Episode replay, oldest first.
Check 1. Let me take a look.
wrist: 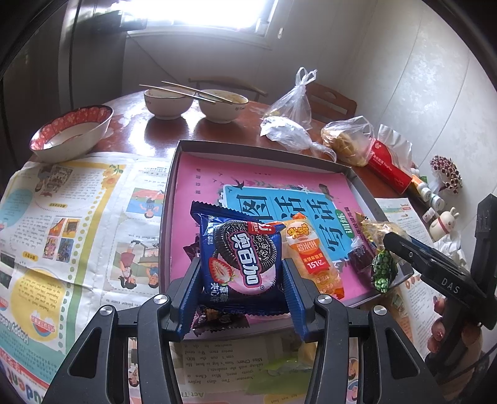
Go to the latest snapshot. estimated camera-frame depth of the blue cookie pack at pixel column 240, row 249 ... 11.3 centimeters
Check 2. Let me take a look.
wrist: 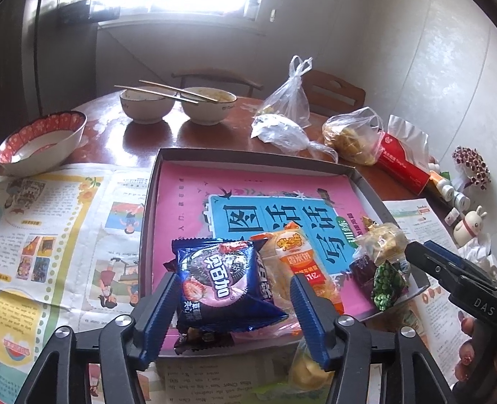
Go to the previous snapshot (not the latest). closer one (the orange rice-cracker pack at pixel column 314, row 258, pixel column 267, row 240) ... pixel column 267, row 240
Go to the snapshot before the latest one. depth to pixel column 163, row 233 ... 14.4 centimeters
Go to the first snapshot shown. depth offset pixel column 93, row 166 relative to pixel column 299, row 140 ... -13.4 centimeters
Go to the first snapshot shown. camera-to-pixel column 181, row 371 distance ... 10.2 centimeters
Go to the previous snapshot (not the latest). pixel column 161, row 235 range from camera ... 13.6 centimeters
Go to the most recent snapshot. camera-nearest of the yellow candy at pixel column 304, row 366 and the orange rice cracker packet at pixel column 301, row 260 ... the yellow candy
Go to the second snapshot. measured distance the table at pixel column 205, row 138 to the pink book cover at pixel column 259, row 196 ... 17.7 centimeters
